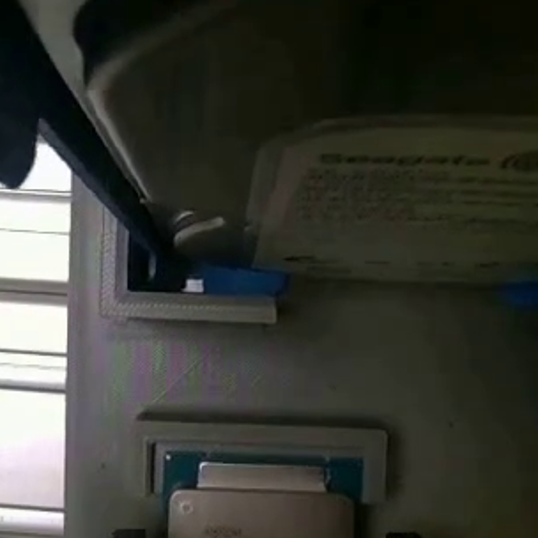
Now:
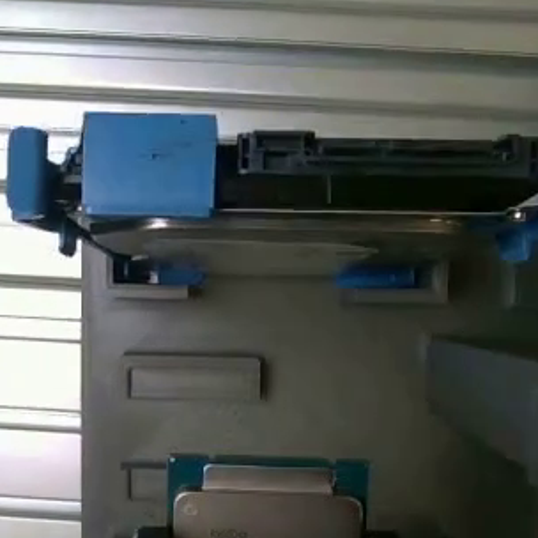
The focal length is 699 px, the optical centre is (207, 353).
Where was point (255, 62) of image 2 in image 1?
out of view
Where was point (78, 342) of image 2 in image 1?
[63, 391]
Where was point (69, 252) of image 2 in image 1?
[3, 164]
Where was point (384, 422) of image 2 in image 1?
out of view
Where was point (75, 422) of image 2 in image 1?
[54, 525]
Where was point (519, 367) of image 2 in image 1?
out of view
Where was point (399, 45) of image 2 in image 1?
out of view
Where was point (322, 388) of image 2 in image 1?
[484, 479]
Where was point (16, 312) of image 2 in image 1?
out of view
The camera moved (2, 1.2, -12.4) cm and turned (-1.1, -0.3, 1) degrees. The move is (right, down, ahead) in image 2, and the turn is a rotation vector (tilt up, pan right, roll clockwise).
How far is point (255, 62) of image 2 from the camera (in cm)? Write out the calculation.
In image 1: out of view, so can't triangulate
Depth ≈ 28.8 cm
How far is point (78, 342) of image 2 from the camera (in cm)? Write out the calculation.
In image 1: (63, 391)
Lens distortion: small
Without the rotation = (63, 391) rotated by (1.1, 0.3, -1) degrees = (68, 380)
Parallax in y = 380 - 342 = 38 px
Pixels from centre = 380 - 353 = 27 px
Depth = (focal length · move down - pixels from centre · move ahead) / parallax = (699 · 1.2 - 27 · (-12.4)) / 38 = (838.8 - (-334.8)) / 38 = 1173.6 / 38 = 30.9 cm
